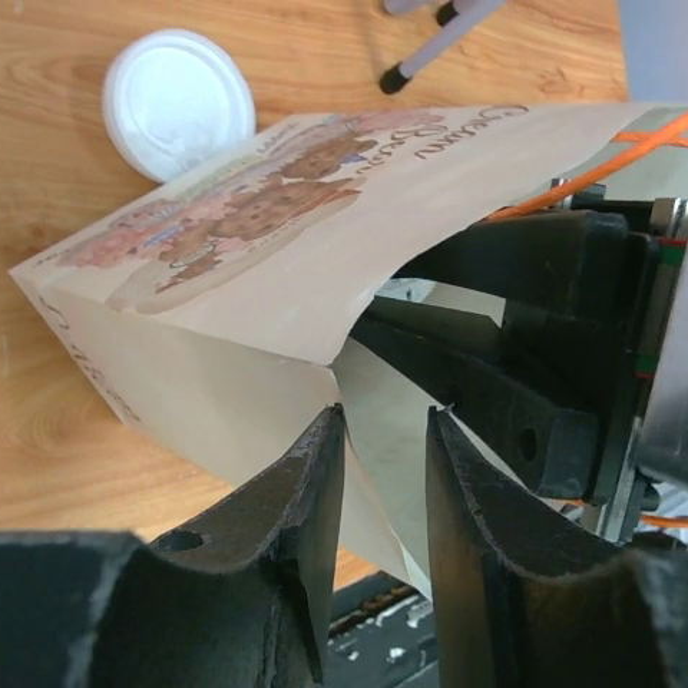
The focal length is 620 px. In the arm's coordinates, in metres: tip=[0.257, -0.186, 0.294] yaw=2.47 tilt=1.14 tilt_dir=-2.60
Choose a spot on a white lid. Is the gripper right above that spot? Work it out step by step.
White lid: pixel (179, 115)
Going straight down, the gripper lands at: (385, 422)
Gap right in the image ≈ 0.028 m, ignoring height (the point only appears left of the landing spot because of the viewpoint)
Gap up in the image ≈ 0.191 m
Image right, in the arm's axes = (cos(yaw), sin(yaw)) = (cos(2.47), sin(2.47)) = (-0.783, 0.622)
Image up, in the arm's axes = (-sin(yaw), cos(yaw)) = (-0.622, -0.783)
Move = gap right × image right + gap up × image up = 0.028 × (-0.783, 0.622) + 0.191 × (-0.622, -0.783) = (-0.141, -0.132) m
New position = tip + move = (0.257, -0.186) + (-0.141, -0.132) = (0.116, -0.318) m
Length of the move = √((-0.141)² + (-0.132)²) = 0.193 m
Lined up (within 0.02 m)? 0.193 ≥ 0.02, so no
